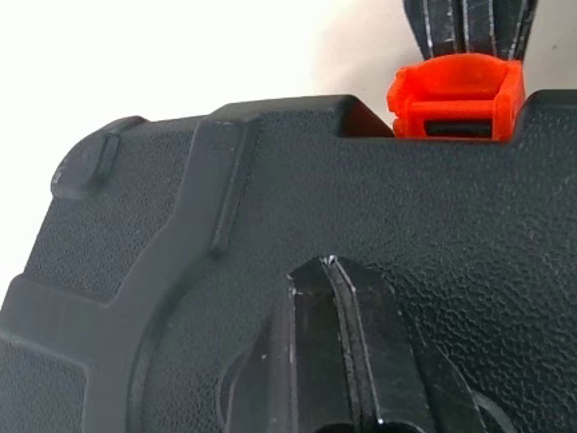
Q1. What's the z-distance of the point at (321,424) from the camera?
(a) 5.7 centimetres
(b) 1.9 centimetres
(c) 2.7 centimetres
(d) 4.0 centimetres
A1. a

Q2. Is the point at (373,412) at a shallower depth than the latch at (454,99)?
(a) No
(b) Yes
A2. b

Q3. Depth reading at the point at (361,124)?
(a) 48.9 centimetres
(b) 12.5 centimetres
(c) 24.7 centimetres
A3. b

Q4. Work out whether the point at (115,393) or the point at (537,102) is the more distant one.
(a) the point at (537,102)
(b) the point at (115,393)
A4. b

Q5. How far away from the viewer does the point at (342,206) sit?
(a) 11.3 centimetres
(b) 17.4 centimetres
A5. a

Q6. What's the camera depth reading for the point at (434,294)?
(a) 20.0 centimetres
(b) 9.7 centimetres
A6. b

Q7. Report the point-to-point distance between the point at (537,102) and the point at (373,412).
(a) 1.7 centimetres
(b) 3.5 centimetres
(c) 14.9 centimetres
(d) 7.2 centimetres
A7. d

